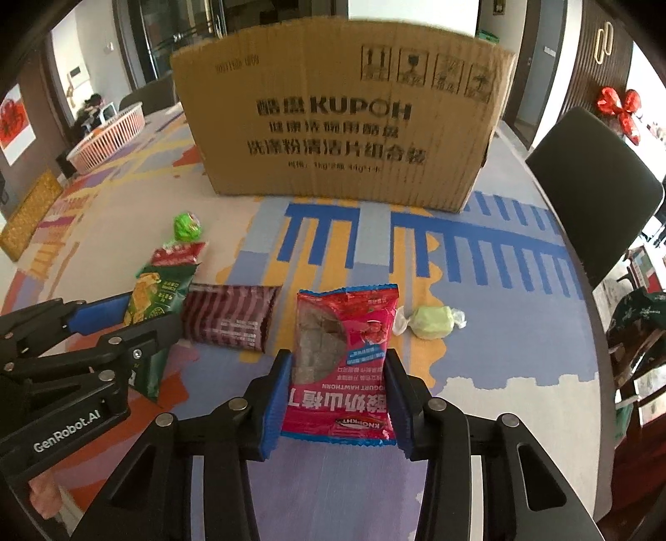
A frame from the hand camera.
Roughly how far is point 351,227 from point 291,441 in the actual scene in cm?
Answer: Roughly 15.3 cm in a straight line.
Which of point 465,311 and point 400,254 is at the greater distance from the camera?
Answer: Farther: point 400,254
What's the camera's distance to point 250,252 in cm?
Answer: I'd say 18.5 cm.
